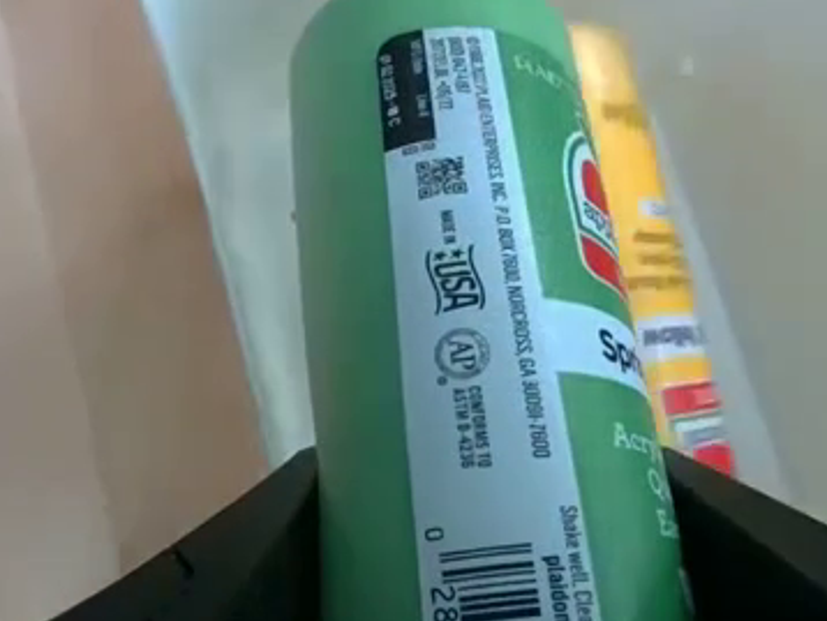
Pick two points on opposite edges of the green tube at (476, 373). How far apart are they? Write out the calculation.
Physical span ≈ 4.1 cm
Endpoints: (312, 380), (639, 367)
Span in pixels = √((639 − 312)² + (380 − 367)²) = 327 px
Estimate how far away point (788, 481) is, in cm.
21.0
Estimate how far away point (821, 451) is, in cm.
21.4
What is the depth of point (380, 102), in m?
0.100
